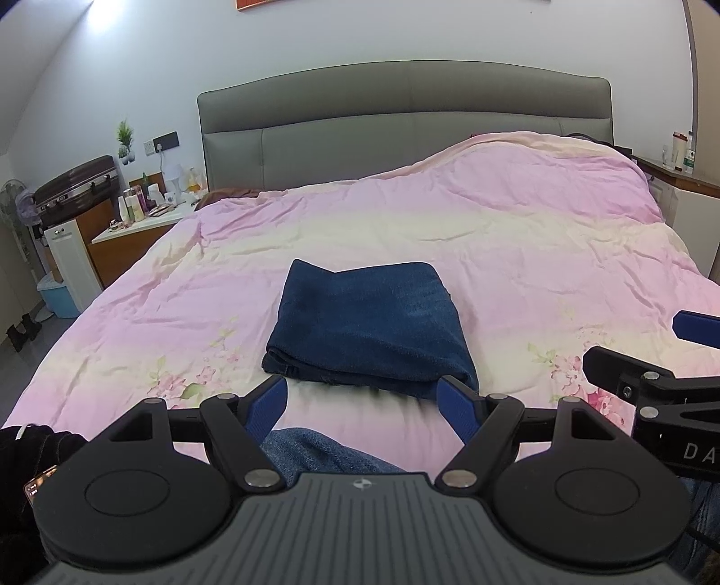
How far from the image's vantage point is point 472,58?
113.2 centimetres

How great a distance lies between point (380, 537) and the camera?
0.045 meters

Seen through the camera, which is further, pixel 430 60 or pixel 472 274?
pixel 430 60

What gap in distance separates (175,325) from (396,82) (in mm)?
1197

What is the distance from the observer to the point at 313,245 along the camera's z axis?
762mm

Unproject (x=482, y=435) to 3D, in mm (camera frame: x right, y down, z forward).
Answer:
(30, 34, 76)

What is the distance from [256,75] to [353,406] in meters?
1.536

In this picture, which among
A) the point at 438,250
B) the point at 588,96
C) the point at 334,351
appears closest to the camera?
the point at 334,351

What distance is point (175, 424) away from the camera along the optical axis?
0.082m

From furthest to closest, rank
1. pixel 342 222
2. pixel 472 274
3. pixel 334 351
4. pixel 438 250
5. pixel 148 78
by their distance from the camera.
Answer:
pixel 148 78 > pixel 342 222 > pixel 438 250 > pixel 472 274 > pixel 334 351

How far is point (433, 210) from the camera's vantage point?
2.780 ft

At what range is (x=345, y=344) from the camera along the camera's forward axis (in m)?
0.438

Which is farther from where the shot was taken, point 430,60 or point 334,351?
point 430,60

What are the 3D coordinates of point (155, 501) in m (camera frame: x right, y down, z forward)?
(-0.040, 0.039, 0.045)

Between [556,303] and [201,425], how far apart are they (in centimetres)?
57.8

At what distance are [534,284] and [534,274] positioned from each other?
0.114ft

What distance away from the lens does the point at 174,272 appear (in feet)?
2.424

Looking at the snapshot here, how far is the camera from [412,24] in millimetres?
1079

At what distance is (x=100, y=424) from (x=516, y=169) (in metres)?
1.220

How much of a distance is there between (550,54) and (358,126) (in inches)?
39.57

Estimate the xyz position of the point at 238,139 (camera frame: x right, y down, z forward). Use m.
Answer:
(-0.555, -0.709, 1.281)

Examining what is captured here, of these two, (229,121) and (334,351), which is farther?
(229,121)

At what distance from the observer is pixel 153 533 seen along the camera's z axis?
0.124 ft
